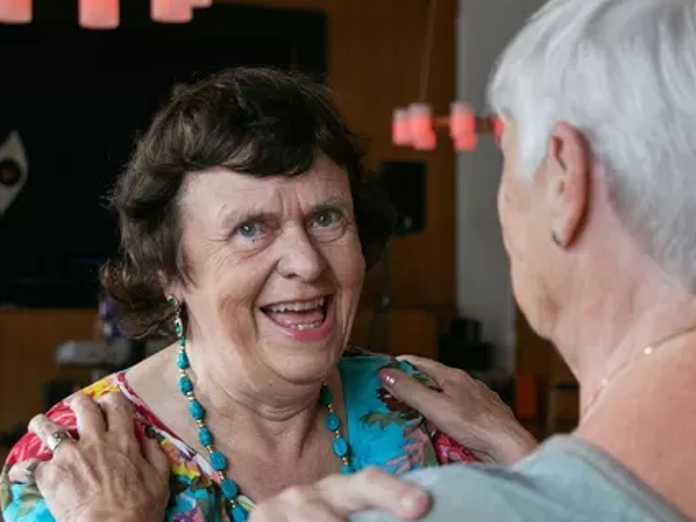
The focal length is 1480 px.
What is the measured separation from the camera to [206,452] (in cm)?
158

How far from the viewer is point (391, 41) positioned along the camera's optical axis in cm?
1589

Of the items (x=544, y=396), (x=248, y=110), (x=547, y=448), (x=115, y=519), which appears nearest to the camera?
(x=547, y=448)

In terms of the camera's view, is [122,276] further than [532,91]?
Yes

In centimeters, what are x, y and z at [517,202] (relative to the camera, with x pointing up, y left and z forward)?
(3, -10, 89)

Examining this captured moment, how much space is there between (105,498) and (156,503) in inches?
2.5

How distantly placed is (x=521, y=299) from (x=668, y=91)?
0.55 feet

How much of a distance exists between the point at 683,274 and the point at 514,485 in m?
0.17

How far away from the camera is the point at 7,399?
523 inches

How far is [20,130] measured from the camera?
47.7 ft

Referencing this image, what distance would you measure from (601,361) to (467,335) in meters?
14.8

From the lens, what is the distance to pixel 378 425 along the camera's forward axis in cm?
173

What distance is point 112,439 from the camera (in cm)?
146

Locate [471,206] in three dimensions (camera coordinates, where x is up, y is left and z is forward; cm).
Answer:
(59, -135, 1623)

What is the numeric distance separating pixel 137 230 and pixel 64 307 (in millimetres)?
12546

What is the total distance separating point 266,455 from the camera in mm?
1647

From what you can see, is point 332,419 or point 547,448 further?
point 332,419

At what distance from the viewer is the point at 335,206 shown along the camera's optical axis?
1.67 meters

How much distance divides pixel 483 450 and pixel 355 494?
93 centimetres

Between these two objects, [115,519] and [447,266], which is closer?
[115,519]

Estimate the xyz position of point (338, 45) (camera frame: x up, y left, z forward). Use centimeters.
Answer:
(222, 9, 1552)

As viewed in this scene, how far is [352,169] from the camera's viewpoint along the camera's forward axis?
5.64 ft

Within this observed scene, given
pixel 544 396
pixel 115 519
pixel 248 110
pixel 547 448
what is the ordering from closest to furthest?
pixel 547 448
pixel 115 519
pixel 248 110
pixel 544 396
